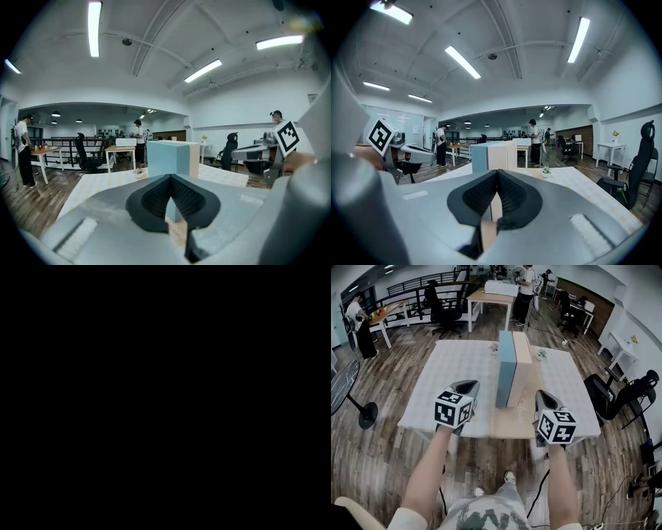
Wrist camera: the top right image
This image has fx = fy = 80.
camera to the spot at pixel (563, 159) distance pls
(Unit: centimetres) 256.3 cm
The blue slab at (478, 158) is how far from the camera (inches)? 9.4 in
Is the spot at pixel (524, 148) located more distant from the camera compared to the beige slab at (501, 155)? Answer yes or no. yes
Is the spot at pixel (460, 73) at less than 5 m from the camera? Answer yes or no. yes
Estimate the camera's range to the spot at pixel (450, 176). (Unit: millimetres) 555 mm
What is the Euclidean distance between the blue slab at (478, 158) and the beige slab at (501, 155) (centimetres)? 7.6 cm
